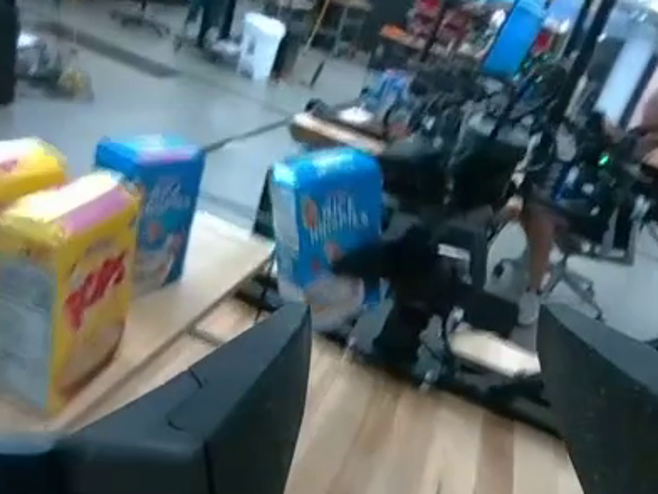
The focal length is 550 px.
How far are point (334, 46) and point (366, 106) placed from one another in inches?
131.68

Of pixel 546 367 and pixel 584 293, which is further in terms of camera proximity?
pixel 584 293

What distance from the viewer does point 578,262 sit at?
142.88 inches

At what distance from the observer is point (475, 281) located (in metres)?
0.427

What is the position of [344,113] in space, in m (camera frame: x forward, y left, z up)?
(1.989, -0.062, 0.490)

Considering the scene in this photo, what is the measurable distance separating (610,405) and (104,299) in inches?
13.05

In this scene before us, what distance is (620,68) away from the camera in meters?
4.372

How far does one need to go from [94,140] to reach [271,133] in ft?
4.218

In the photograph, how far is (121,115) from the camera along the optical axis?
356.0cm

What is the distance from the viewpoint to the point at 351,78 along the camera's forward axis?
5.017 m

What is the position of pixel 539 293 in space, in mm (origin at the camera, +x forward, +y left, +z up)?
(2928, -1173, -257)

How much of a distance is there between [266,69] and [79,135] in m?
2.307

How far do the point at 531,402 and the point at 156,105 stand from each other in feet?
12.220

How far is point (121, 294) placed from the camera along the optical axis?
0.374 meters

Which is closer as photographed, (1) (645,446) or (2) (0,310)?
(1) (645,446)

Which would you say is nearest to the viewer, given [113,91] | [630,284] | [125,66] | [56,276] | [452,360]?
[56,276]

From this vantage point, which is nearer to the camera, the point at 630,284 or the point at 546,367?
the point at 546,367

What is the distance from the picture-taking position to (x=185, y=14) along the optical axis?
5620mm

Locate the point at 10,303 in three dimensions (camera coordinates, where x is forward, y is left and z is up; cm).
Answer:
(31.4, 17.2, -3.0)

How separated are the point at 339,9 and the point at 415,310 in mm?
4881

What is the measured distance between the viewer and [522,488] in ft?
1.948

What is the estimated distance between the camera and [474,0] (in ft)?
15.075

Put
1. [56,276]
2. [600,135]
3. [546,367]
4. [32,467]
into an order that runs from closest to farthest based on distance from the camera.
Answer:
1. [32,467]
2. [546,367]
3. [56,276]
4. [600,135]
